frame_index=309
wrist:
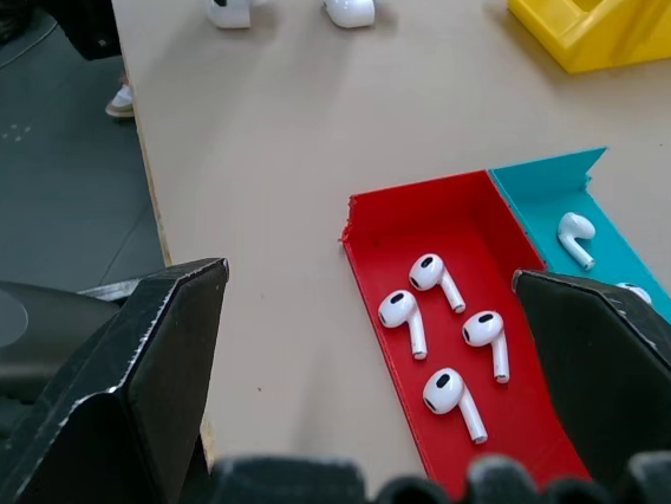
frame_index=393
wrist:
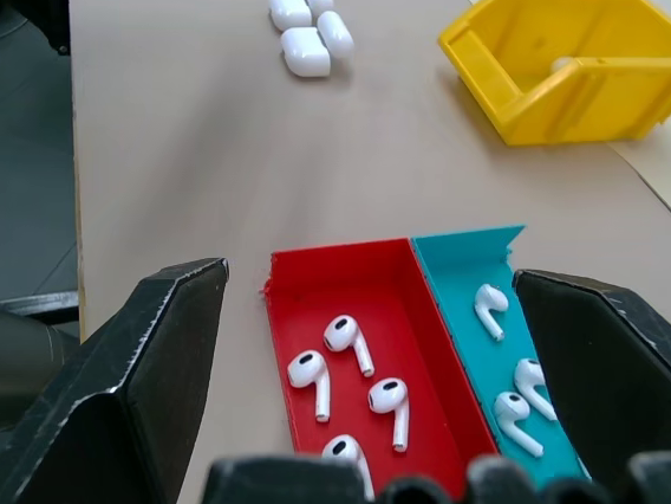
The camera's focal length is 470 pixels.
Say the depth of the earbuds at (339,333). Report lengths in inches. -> about 8.5 inches
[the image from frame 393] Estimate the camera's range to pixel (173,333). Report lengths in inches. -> about 2.7 inches
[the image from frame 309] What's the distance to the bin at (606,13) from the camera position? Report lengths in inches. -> about 11.1 inches
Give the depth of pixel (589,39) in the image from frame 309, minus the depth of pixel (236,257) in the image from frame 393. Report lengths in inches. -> 1.8 inches
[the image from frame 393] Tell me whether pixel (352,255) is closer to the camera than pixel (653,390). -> no
